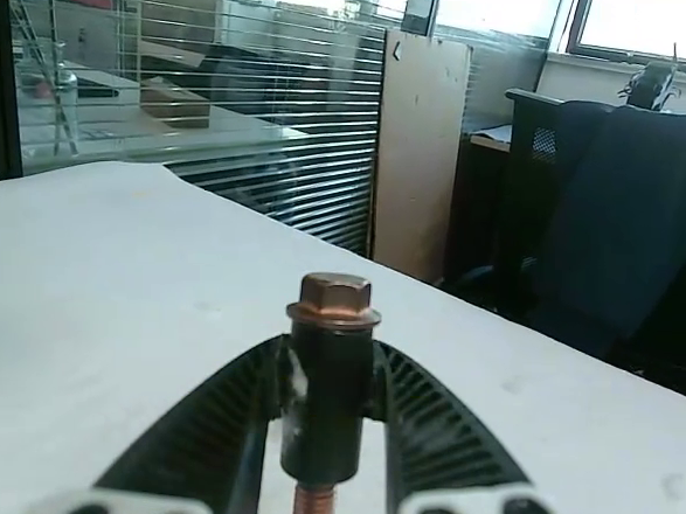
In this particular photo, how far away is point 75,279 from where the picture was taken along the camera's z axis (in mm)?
429

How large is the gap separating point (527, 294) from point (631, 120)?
179mm

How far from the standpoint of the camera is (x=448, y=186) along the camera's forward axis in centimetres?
143.3

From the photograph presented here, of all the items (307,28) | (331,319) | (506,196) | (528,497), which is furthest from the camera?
(307,28)

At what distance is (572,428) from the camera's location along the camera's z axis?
35.3 centimetres

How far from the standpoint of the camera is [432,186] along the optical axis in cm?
135.6

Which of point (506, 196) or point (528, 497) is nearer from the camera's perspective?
point (528, 497)

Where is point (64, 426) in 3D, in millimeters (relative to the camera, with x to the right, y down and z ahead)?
(-150, 92, 285)

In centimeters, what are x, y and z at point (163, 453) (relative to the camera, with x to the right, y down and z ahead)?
(-3.1, 3.3, 9.0)

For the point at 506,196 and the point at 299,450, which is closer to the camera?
the point at 299,450

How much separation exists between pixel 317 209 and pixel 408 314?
684mm

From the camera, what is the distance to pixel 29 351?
1.113 feet

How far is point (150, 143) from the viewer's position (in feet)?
2.699

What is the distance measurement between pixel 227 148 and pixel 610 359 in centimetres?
68.4

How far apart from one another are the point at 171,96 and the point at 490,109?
1111 mm

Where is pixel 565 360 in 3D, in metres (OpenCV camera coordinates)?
(0.182, 0.085, 0.431)

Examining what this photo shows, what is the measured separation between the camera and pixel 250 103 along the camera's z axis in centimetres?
93.0

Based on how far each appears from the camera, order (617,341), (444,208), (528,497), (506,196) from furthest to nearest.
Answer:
(444,208)
(506,196)
(617,341)
(528,497)

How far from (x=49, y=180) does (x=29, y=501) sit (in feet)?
1.596

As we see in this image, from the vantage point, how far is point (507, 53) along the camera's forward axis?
1.616 m

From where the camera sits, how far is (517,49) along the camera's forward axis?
1671 millimetres

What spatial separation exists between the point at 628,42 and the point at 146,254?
1.930 metres
